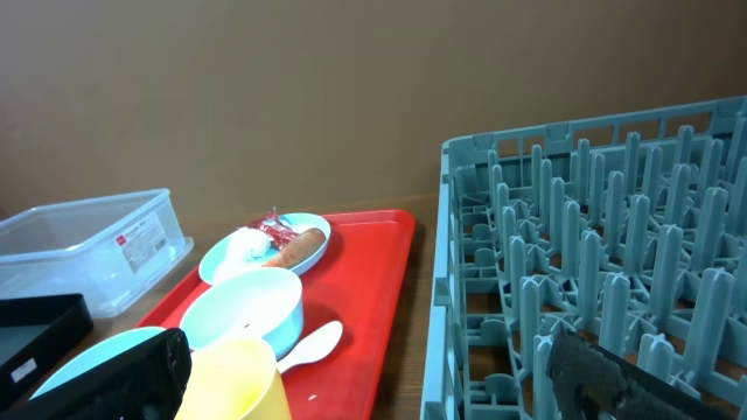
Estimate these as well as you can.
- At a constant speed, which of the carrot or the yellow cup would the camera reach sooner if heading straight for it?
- the yellow cup
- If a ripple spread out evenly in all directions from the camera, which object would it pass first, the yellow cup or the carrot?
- the yellow cup
